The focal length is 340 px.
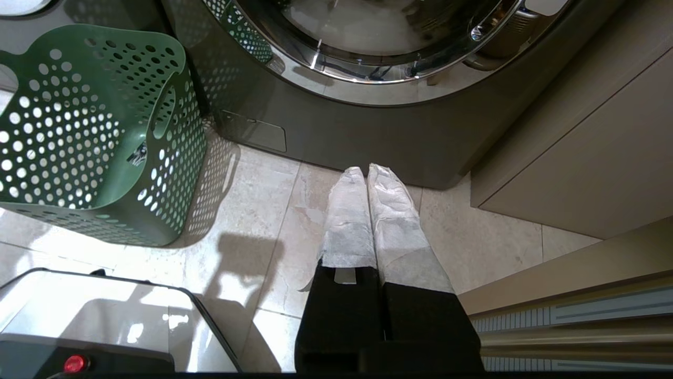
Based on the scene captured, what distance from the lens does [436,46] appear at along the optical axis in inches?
20.23

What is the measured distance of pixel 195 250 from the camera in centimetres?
76.8

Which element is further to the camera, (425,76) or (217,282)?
(217,282)

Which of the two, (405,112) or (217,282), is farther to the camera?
(217,282)

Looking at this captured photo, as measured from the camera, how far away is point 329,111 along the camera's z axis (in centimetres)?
67.2

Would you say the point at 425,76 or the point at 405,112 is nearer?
the point at 425,76

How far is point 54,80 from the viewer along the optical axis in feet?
2.132

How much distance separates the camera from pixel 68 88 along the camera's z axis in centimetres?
68.0

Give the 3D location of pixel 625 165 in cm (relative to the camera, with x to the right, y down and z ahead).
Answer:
(51.2, -4.3, 59.8)

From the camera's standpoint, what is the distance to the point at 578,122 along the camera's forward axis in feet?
1.794

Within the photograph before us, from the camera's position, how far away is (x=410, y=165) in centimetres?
78.4

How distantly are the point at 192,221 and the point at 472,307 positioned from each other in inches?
24.40

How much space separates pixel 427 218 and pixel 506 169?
22.0 centimetres

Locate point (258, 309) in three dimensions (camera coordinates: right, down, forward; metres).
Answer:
(-0.167, 0.256, 0.724)

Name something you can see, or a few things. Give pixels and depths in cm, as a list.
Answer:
- basket [79,131]: 71.6 cm

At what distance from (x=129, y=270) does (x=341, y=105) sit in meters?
0.577

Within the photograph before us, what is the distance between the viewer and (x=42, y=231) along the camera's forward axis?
2.476ft

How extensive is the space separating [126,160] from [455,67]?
777 mm
